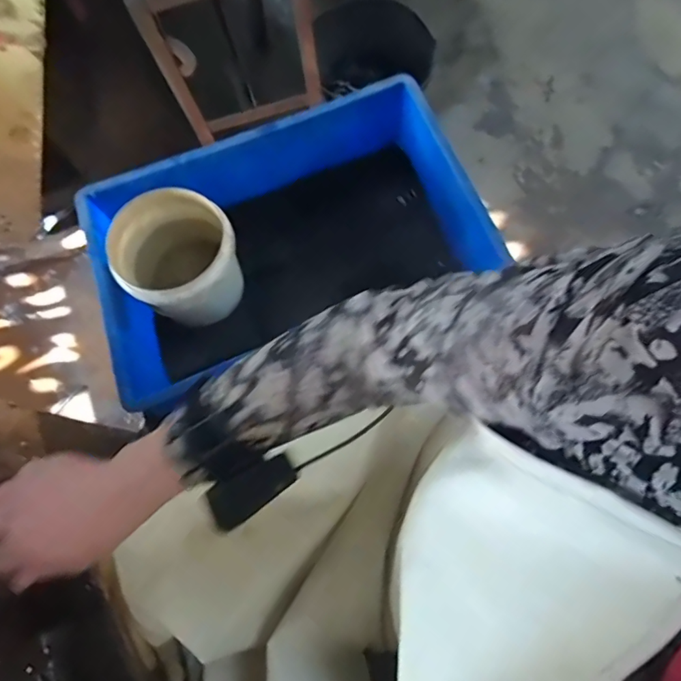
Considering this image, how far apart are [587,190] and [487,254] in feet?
3.801

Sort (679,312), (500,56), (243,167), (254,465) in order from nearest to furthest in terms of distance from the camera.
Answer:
(679,312), (254,465), (243,167), (500,56)

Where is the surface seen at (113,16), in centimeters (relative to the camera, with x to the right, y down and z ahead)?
(-47.8, -68.4, 101.1)

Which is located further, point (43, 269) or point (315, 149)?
point (43, 269)

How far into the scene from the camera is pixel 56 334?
1.445 meters

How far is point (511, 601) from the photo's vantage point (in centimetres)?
21.4

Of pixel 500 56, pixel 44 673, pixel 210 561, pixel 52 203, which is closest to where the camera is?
pixel 210 561

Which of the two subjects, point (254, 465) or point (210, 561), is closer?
point (254, 465)

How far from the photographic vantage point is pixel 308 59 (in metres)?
1.218

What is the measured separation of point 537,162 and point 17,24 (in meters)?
1.419

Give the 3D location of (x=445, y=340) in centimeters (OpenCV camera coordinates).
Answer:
(5.5, 0.0, 25.1)

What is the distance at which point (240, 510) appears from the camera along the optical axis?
0.356 metres

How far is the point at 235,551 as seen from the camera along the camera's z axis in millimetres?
419

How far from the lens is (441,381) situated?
260 millimetres

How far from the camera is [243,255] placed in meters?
0.733

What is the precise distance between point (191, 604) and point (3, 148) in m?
1.099

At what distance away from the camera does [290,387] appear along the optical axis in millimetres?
333

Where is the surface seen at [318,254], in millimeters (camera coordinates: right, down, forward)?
(-34, -131, 727)

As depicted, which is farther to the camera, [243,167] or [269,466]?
[243,167]

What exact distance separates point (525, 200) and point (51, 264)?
5.043 feet

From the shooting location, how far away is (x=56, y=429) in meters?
0.985

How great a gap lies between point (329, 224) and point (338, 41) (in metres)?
1.766

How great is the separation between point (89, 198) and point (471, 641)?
2.314ft
